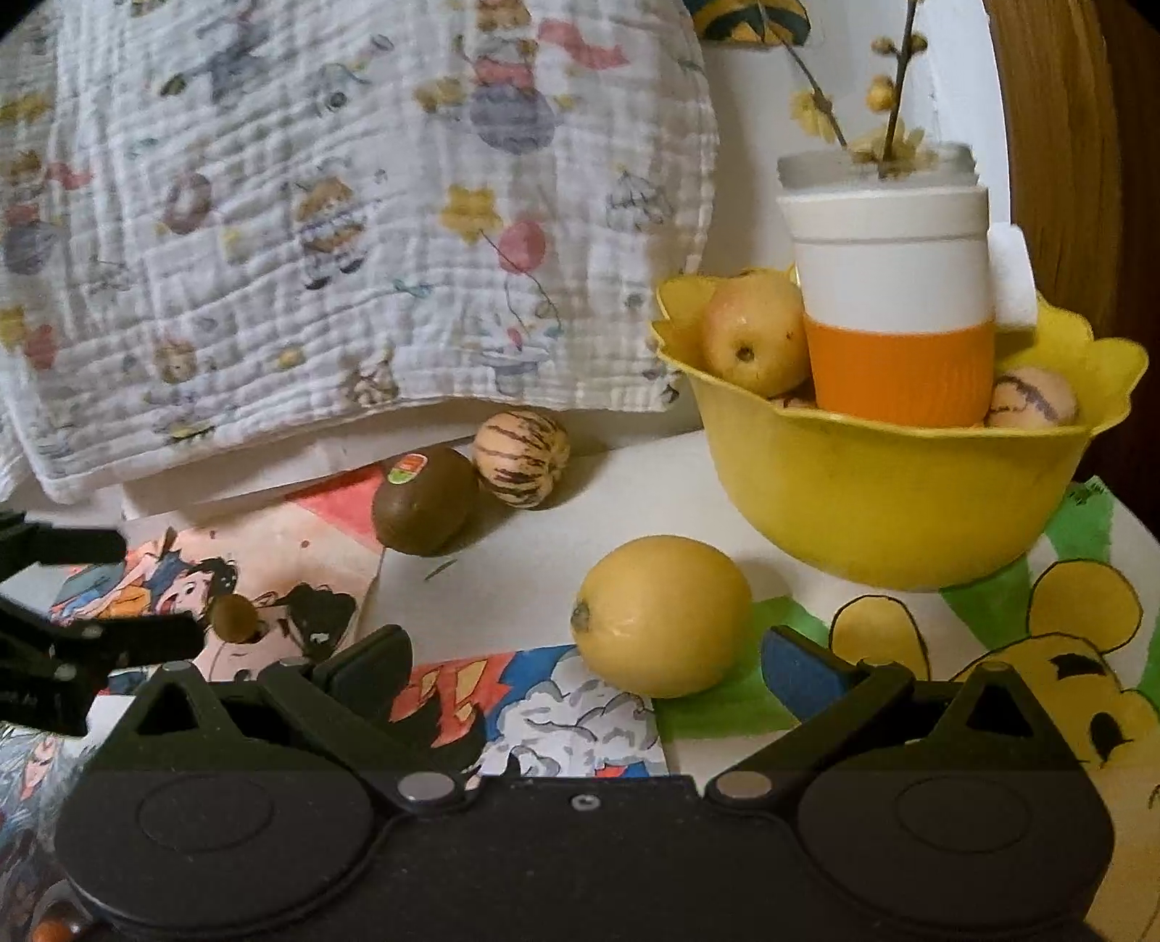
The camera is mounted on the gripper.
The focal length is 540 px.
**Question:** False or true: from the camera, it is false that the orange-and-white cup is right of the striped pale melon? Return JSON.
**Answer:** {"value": "false"}

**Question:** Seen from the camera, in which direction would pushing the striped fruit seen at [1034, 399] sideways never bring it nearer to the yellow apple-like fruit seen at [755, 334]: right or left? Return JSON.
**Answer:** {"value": "right"}

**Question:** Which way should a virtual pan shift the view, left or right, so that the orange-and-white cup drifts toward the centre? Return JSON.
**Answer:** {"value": "right"}

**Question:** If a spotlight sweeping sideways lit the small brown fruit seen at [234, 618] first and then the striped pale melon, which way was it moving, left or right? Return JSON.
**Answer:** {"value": "right"}

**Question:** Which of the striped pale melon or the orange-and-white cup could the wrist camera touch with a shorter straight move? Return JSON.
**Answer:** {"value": "the orange-and-white cup"}

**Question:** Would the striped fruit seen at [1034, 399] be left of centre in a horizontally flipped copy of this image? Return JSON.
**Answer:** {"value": "yes"}

